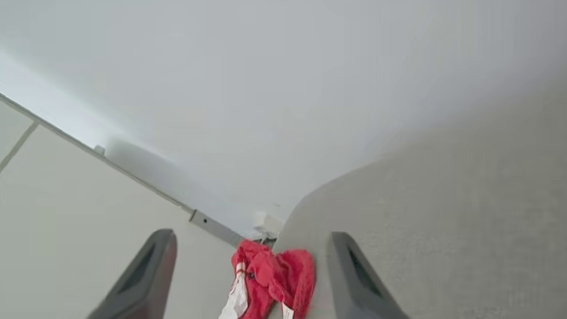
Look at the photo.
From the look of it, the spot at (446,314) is 26 cm from the camera.
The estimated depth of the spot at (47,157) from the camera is 79 cm.
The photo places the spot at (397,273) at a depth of 32 cm.
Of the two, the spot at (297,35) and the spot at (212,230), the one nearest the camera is the spot at (297,35).
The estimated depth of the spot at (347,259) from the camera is 10 cm.
